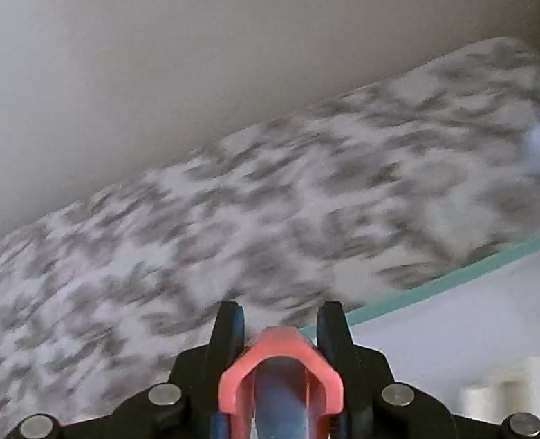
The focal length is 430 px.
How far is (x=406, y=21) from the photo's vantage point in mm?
450

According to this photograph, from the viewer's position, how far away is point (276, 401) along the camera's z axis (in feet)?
0.317

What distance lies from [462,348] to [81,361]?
337mm

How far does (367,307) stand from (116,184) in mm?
411

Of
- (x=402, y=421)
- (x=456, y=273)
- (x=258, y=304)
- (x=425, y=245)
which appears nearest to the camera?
(x=402, y=421)

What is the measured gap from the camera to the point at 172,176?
50.7cm

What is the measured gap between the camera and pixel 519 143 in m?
0.327

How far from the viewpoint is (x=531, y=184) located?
0.975 feet

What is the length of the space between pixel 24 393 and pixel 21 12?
444mm

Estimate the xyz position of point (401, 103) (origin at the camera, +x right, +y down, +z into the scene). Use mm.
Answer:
(139, -122, 423)

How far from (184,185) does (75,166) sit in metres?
0.209

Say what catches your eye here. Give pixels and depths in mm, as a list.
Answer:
- blue-and-orange plastic toy [279, 395]: 96 mm

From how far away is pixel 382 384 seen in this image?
8.4cm

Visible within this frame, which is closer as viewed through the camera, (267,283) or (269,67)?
(267,283)

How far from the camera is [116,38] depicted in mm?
456

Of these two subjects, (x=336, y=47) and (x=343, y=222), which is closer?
(x=343, y=222)

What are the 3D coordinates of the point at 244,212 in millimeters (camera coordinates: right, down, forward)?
(-25, -7, 413)

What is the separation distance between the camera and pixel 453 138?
36.4 centimetres
